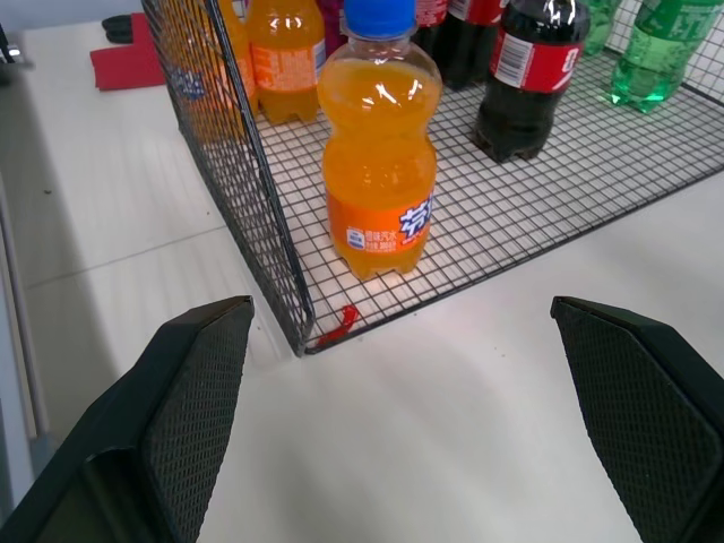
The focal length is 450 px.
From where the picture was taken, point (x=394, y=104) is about 0.197 meters away.
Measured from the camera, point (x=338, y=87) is 0.198 meters away.
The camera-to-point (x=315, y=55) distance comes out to 0.350 meters.
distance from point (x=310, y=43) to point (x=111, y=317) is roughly 0.243 meters
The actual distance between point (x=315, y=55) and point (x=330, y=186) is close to 0.167 meters.
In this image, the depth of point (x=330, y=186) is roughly 0.240 meters.
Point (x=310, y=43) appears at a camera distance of 0.343 meters.
